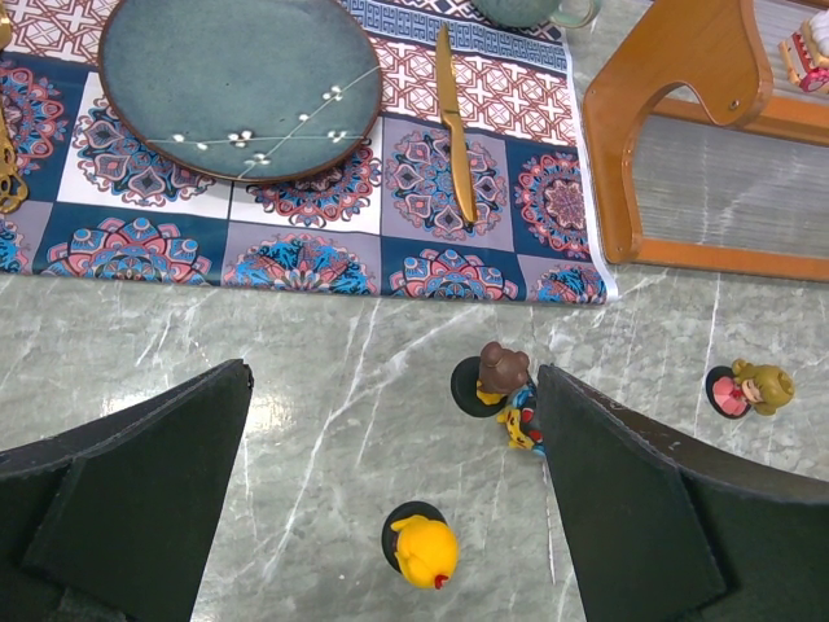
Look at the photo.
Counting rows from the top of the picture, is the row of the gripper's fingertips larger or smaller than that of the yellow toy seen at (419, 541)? smaller
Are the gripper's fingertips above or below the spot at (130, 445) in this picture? above
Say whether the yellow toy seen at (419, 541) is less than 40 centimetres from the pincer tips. yes
